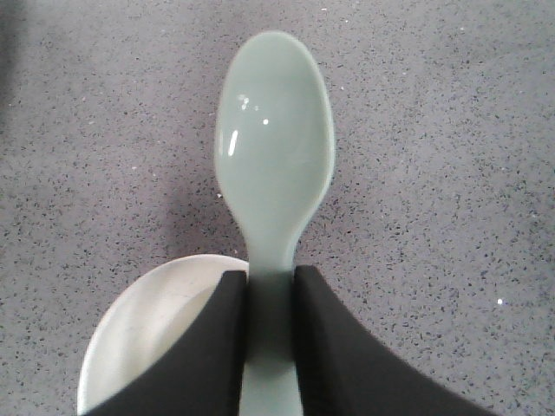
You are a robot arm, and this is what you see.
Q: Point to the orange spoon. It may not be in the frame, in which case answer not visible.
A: not visible
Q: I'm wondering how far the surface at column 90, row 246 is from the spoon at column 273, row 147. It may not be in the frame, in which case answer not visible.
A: ~21.4 centimeters
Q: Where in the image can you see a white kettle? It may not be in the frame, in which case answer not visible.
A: not visible
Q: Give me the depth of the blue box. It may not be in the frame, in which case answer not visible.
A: not visible
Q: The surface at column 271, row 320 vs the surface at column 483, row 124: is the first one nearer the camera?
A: Yes
